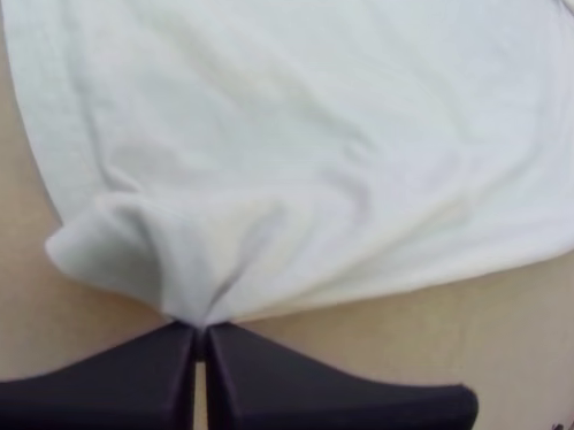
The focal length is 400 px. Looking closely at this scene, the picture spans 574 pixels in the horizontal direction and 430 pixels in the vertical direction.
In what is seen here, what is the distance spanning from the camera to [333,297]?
16.5cm

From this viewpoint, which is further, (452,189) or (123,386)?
(452,189)

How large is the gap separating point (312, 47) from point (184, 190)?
0.292ft

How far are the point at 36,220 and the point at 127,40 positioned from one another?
7.6 centimetres

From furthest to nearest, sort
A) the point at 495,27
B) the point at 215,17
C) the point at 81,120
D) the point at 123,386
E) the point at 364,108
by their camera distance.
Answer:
the point at 495,27
the point at 364,108
the point at 215,17
the point at 81,120
the point at 123,386

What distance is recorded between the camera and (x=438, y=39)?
21.8cm

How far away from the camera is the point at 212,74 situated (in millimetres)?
147

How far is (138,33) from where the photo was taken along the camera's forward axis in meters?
0.134

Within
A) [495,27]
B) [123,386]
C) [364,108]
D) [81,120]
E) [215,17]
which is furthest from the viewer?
[495,27]

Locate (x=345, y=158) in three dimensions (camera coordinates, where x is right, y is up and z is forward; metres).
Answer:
(0.026, 0.024, 0.171)

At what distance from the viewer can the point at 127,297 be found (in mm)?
128

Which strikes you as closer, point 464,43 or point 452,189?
point 452,189

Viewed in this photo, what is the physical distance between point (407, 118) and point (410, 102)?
11mm

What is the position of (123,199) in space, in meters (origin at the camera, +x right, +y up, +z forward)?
(-0.054, 0.005, 0.123)

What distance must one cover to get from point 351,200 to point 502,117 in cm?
15.4

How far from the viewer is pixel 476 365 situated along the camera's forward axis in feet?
0.724

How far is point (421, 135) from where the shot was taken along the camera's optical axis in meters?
0.196

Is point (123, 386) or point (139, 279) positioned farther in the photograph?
point (139, 279)

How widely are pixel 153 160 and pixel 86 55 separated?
48 mm

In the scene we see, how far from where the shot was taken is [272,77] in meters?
0.158

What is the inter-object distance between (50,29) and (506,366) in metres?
0.328

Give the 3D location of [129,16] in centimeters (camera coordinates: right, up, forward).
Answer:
(-5.8, 7.9, 13.2)

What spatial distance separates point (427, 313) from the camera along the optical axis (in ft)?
0.645
